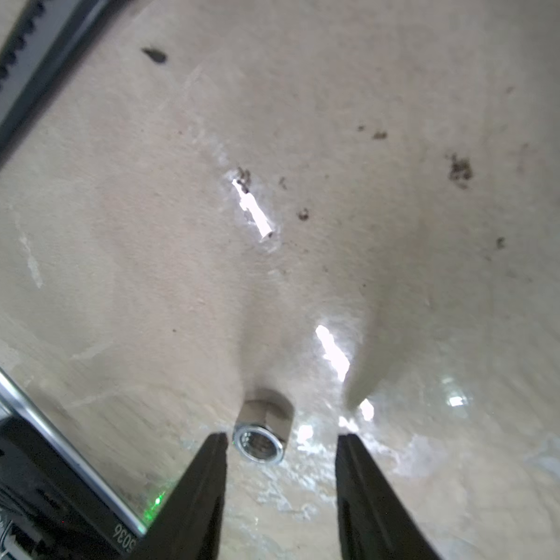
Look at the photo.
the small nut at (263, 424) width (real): 18 millimeters.
